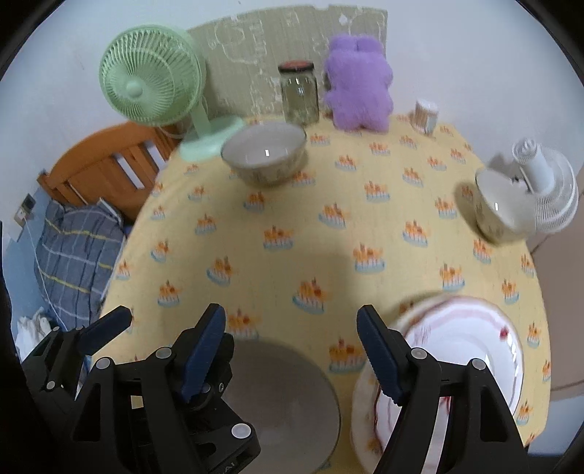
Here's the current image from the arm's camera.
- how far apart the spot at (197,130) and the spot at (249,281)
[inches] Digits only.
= 14.9
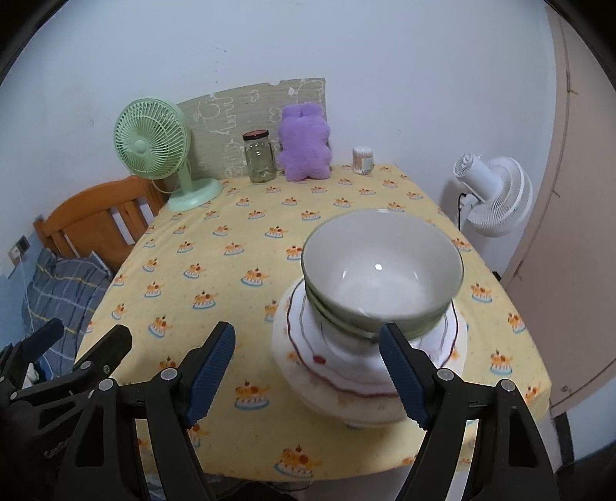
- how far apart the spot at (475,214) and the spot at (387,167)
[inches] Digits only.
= 13.4
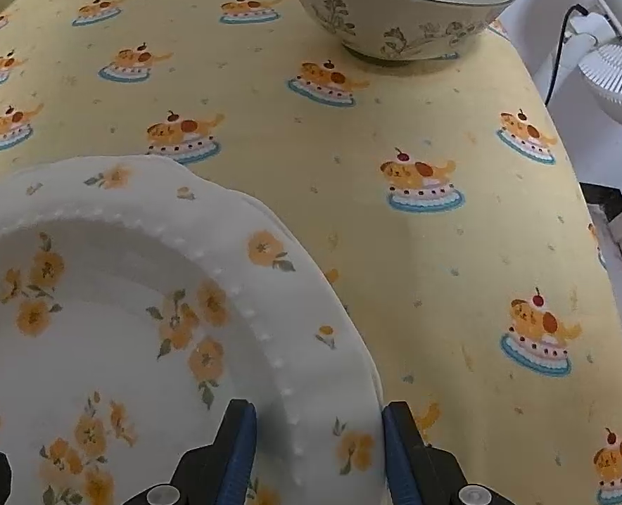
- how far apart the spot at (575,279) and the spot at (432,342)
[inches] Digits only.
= 3.5
